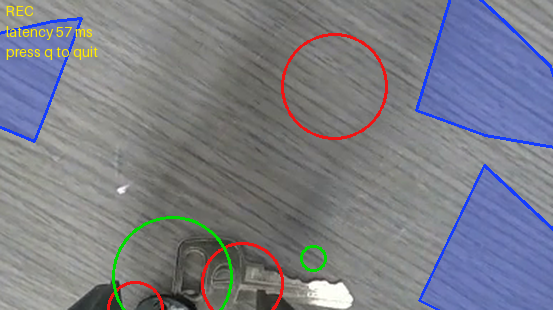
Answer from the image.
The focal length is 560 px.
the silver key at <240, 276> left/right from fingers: Right: 16 millimetres
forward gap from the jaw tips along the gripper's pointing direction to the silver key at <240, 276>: 16 millimetres
